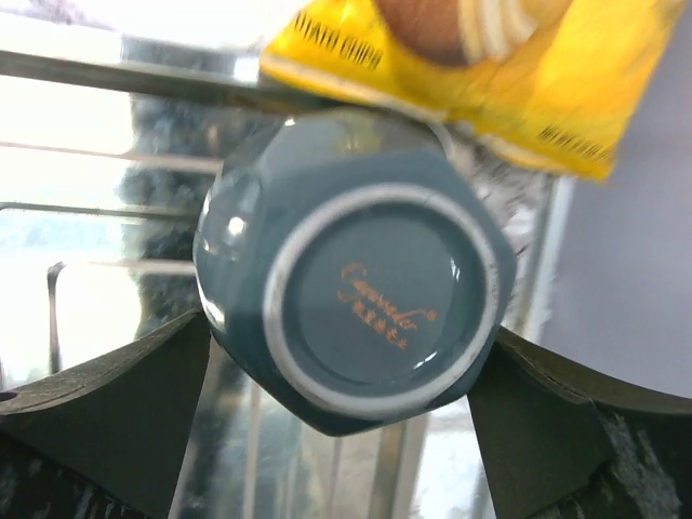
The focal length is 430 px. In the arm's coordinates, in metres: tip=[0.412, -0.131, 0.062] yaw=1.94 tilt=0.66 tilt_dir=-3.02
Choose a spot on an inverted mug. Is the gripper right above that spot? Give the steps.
Inverted mug: pixel (357, 293)
Where the gripper would land: (331, 317)
Gap right in the image ≈ -0.003 m
Gap up in the image ≈ 0.027 m
Image right, in the arm's axes = (cos(yaw), sin(yaw)) = (cos(1.94), sin(1.94)) = (-0.361, 0.933)
Image up, in the arm's axes = (-sin(yaw), cos(yaw)) = (-0.933, -0.361)
Move = gap right * image right + gap up * image up = -0.003 * (-0.361, 0.933) + 0.027 * (-0.933, -0.361) = (-0.024, -0.013) m
Goal = tip + move = (0.412, -0.131) + (-0.024, -0.013) = (0.388, -0.144) m
Length of the move = sqrt((-0.024)^2 + (-0.013)^2) = 0.027 m
Lined up (within 0.02 m)? 0.027 >= 0.02, so no
